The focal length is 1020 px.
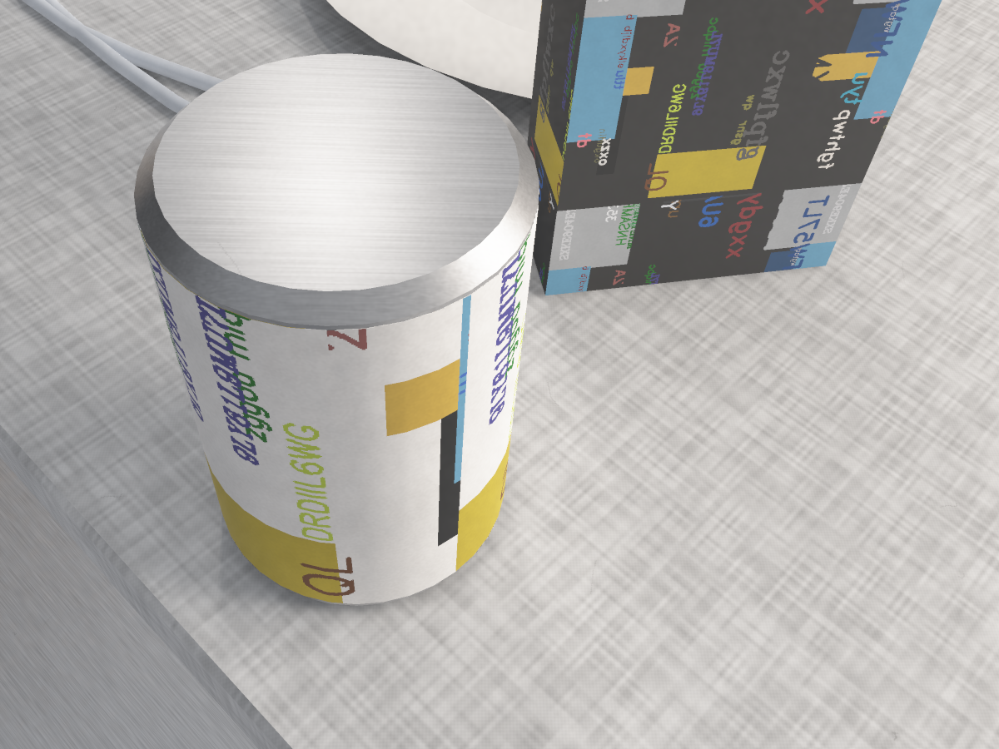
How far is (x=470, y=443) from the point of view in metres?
0.212

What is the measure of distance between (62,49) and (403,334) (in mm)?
283

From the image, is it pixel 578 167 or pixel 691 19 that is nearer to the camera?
pixel 691 19

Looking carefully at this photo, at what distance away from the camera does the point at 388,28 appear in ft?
1.249

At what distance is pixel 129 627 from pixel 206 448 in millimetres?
988

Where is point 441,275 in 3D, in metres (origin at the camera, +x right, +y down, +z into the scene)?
(-0.010, -0.017, 0.171)

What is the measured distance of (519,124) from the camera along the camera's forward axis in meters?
0.372

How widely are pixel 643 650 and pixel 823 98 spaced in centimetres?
15.4

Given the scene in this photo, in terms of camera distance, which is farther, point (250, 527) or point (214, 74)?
point (214, 74)

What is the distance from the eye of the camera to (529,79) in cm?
36.7

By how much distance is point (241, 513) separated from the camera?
0.754 feet

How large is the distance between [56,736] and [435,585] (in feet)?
3.127

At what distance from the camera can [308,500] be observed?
21.0 centimetres

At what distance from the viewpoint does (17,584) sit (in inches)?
44.81

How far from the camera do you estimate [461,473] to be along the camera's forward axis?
0.218 metres

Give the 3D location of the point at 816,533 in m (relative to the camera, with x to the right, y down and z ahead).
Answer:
(0.084, 0.042, 0.271)

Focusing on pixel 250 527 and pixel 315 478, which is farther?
pixel 250 527
